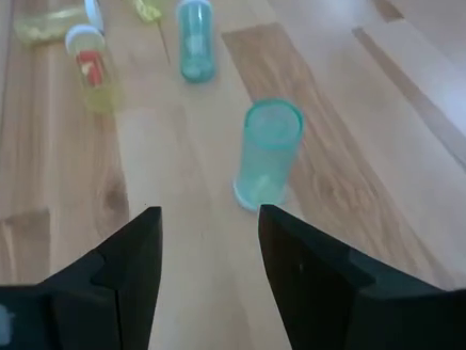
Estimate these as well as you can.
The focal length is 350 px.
> Moving forward 3.6 in along where it's aimed, does the hand stay short of the pale teal bottle near (193,10)? True or false?
true
> Are the gripper and the pale teal bottle near (193,10) aligned to within 1.9 in? True or false?
false
> Left or right of the gripper: the white cap near (93,13)?
My answer: left.
> Going by the picture from the wrist, should the gripper shift up or shift down to point at the white cap near (93,13)?
Direction: up.
> How deep is the white cap near (93,13) relative to the fingertips, in the gripper's pointing direction (inches)?
7.0 in along the approach axis.
